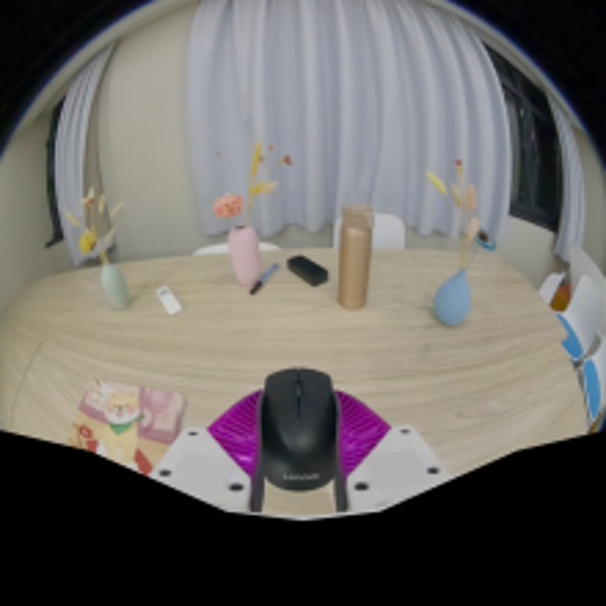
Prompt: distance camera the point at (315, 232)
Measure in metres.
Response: About 1.180 m from the camera.

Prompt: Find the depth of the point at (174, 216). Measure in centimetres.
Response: Close to 109.7 cm.

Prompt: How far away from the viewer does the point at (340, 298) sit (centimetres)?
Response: 51.9 cm or so.

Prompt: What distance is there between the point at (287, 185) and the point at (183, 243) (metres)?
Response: 0.658 m

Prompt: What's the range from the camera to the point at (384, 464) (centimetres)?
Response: 7.0 cm.

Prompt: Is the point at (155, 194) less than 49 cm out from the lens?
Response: nope

